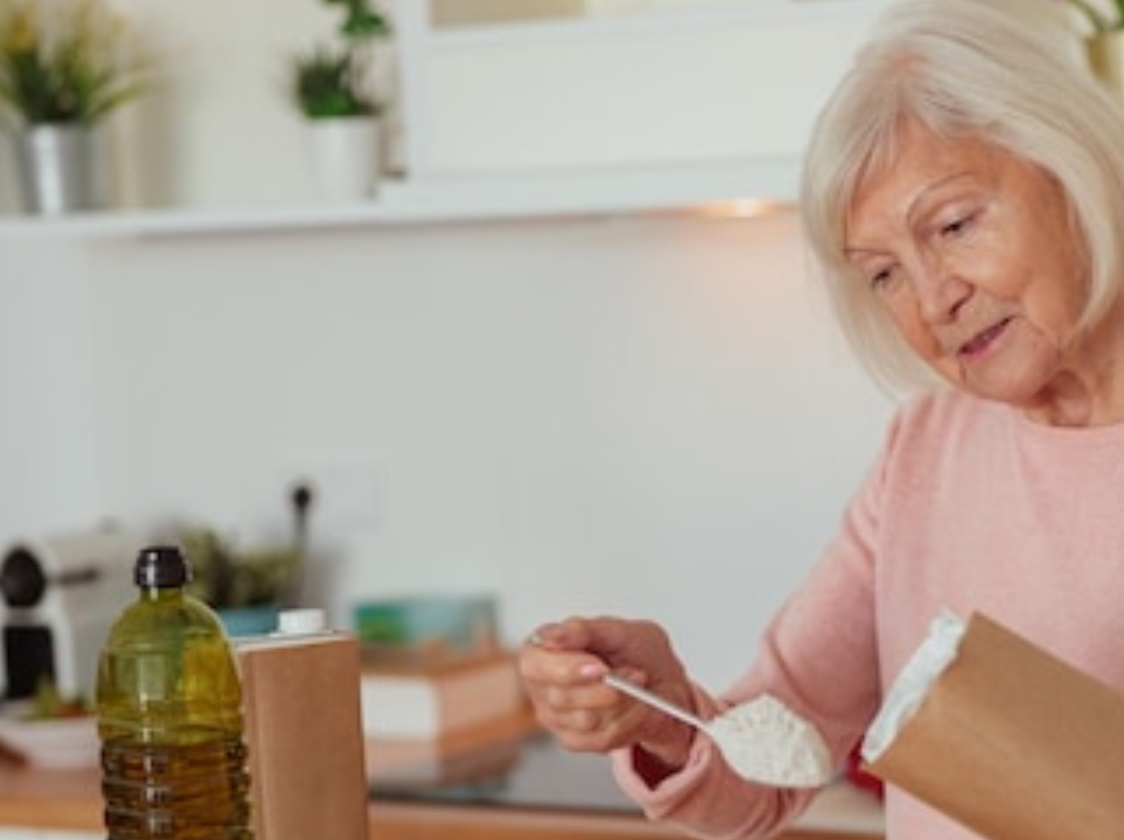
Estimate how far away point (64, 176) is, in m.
3.809
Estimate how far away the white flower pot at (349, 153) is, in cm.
365.2
